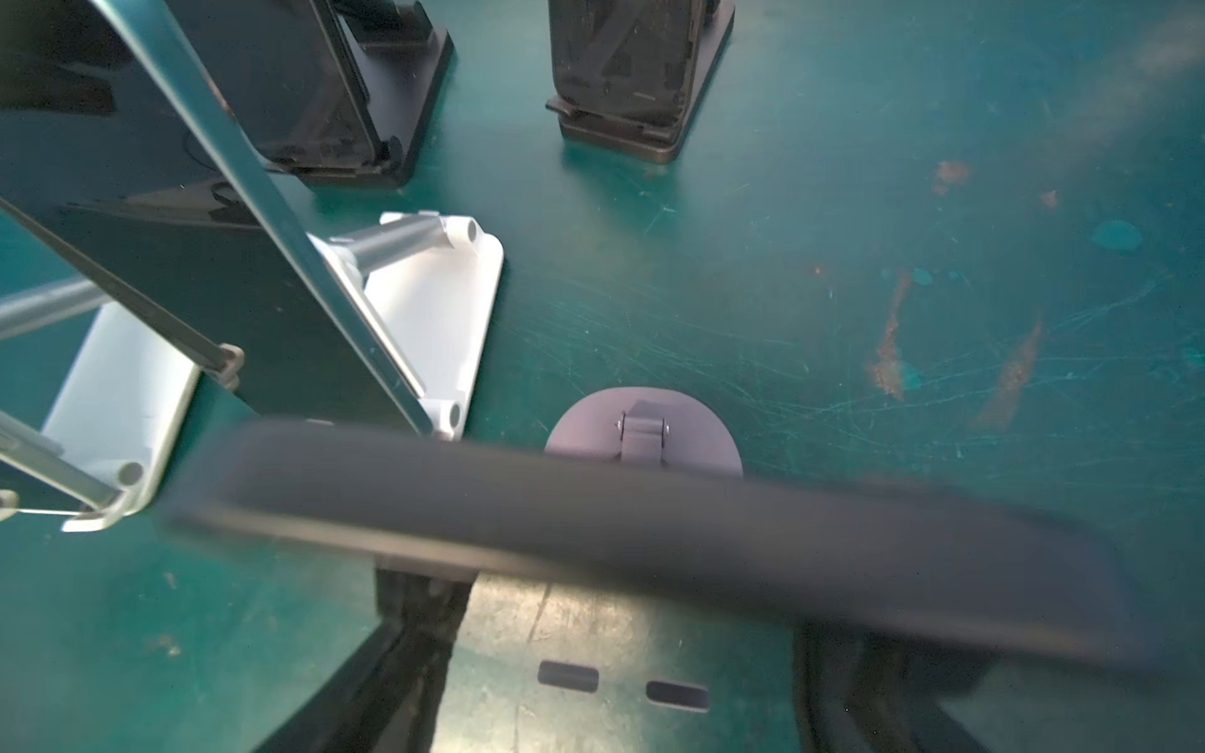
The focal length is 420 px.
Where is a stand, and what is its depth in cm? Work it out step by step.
Pixel: (705, 431)
Opposite edges: (561, 416), (730, 435)
Apparent span = sqrt((730 - 561)^2 + (435 - 416)^2) = 170 px
Actual span: about 7.2 cm
Distance from the camera = focal length * actual span / apparent span = 420 * 7.2 / 170 = 17.8 cm
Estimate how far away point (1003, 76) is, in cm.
22.6
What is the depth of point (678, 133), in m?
0.219
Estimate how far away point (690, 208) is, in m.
0.217
